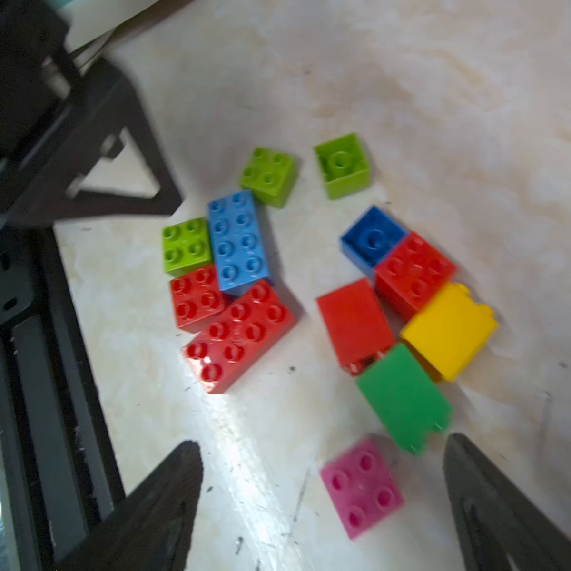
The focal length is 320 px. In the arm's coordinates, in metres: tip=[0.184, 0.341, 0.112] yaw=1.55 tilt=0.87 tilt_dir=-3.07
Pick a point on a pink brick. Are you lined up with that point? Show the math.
Pink brick: at (361, 486)
Spot straight below the gripper: (344, 439)
Error right in the image ≈ 0.009 m
Error up in the image ≈ -0.018 m
Image right, in the arm's axes = (cos(yaw), sin(yaw)) = (cos(1.55), sin(1.55)) = (0.021, 1.000)
Image up, in the arm's axes = (-sin(yaw), cos(yaw)) = (-1.000, 0.021)
Move = error right × image right + error up × image up = 0.009 × (0.021, 1.000) + (-0.018) × (-1.000, 0.021) = (0.018, 0.009) m
Target = tip + move = (0.184, 0.341) + (0.018, 0.009) = (0.202, 0.350) m
Length of the move = √(0.018² + 0.009²) = 0.02012 m
Lined up (within 0.02 m)? 0.02012 ≥ 0.02, so no
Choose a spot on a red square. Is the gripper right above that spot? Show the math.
Red square: at (197, 297)
Spot straight below the gripper: (344, 439)
Error right in the image ≈ -0.091 m
Error up in the image ≈ 0.077 m
Image right, in the arm's axes = (cos(yaw), sin(yaw)) = (cos(1.55), sin(1.55)) = (0.021, 1.000)
Image up, in the arm's axes = (-sin(yaw), cos(yaw)) = (-1.000, 0.021)
Move = error right × image right + error up × image up = -0.091 × (0.021, 1.000) + 0.077 × (-1.000, 0.021) = (-0.079, -0.089) m
Target = tip + move = (0.184, 0.341) + (-0.079, -0.089) = (0.105, 0.252) m
Length of the move = √((-0.079)² + (-0.089)²) = 0.119 m
Lined up (within 0.02 m)? 0.119 ≥ 0.02, so no
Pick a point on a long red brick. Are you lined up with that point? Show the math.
Long red brick: at (238, 334)
Spot straight below the gripper: (344, 439)
Error right in the image ≈ -0.061 m
Error up in the image ≈ 0.054 m
Image right, in the arm's axes = (cos(yaw), sin(yaw)) = (cos(1.55), sin(1.55)) = (0.021, 1.000)
Image up, in the arm's axes = (-sin(yaw), cos(yaw)) = (-1.000, 0.021)
Move = error right × image right + error up × image up = -0.061 × (0.021, 1.000) + 0.054 × (-1.000, 0.021) = (-0.055, -0.060) m
Target = tip + move = (0.184, 0.341) + (-0.055, -0.060) = (0.129, 0.281) m
Length of the move = √((-0.055)² + (-0.060)²) = 0.081 m
Lined up (within 0.02 m)? 0.081 ≥ 0.02, so no
